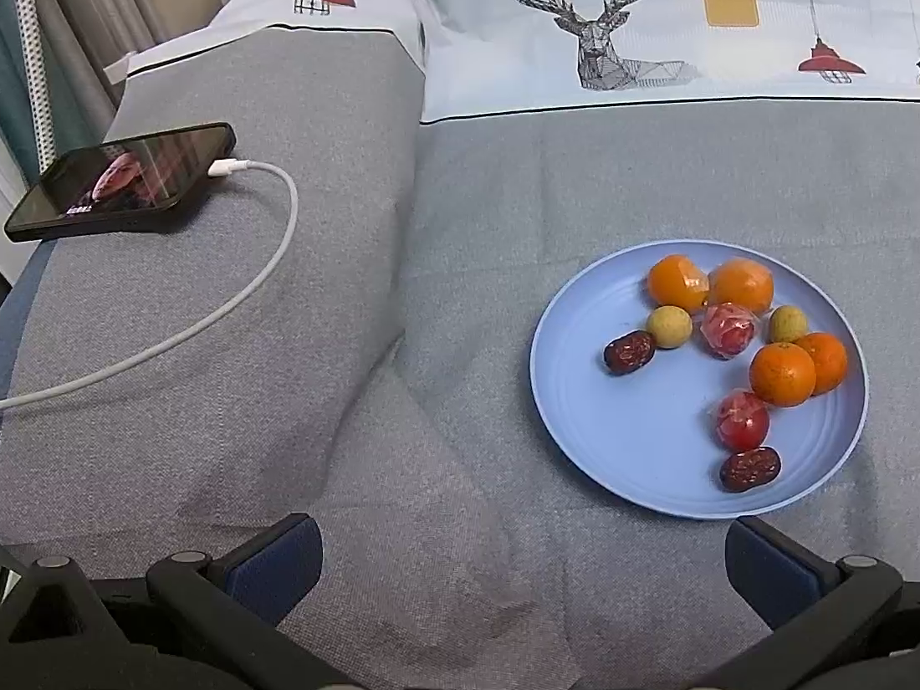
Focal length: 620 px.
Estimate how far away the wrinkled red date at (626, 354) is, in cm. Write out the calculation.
Actual size ≈ 3.2 cm
Edges: (605, 364), (653, 342)
Apparent size = √((653 - 605)² + (364 - 342)²) = 53 px
Depth = focal length × actual size / apparent size = 620 × 3.2 / 53 = 37.4 cm
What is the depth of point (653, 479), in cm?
33.0
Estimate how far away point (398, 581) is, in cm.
25.7
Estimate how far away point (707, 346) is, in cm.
37.7
